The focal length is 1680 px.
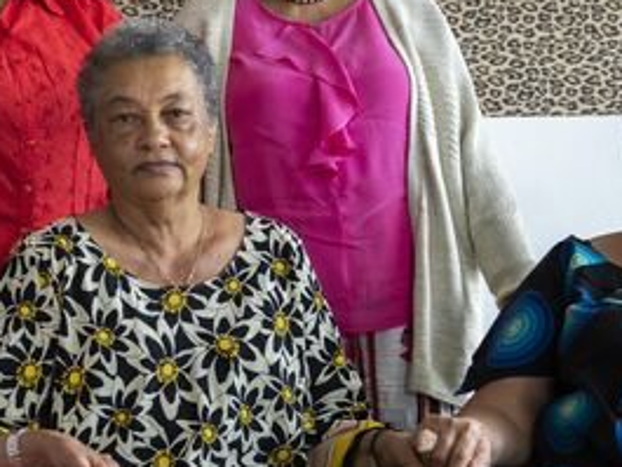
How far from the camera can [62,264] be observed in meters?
2.50

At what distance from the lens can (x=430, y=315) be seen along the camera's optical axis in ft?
10.0

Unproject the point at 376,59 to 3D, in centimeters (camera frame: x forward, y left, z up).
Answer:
(312, -12, 32)

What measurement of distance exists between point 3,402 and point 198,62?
0.62 m

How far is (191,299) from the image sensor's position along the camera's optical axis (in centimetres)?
252

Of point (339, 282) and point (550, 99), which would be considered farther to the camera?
point (550, 99)

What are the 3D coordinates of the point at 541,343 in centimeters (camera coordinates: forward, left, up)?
(265, -36, -17)

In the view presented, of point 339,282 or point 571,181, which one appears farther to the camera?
point 571,181

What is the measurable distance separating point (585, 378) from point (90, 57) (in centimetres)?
91

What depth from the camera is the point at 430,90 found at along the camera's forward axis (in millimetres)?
3183

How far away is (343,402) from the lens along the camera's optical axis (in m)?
2.57

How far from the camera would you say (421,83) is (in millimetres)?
3156

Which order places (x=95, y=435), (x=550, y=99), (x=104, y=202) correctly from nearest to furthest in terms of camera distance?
1. (x=95, y=435)
2. (x=104, y=202)
3. (x=550, y=99)

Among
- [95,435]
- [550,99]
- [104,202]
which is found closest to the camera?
[95,435]

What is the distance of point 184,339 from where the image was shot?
8.17 feet

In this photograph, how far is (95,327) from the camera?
2.46 meters

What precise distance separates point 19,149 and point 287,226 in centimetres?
48

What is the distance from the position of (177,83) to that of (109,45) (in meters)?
0.13

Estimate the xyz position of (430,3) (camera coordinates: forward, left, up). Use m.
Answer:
(3.24, -0.23, 0.44)

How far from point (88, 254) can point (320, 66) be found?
76 cm

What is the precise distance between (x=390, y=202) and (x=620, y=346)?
2.18 ft

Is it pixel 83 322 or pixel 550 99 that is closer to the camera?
pixel 83 322

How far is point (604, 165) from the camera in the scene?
162 inches
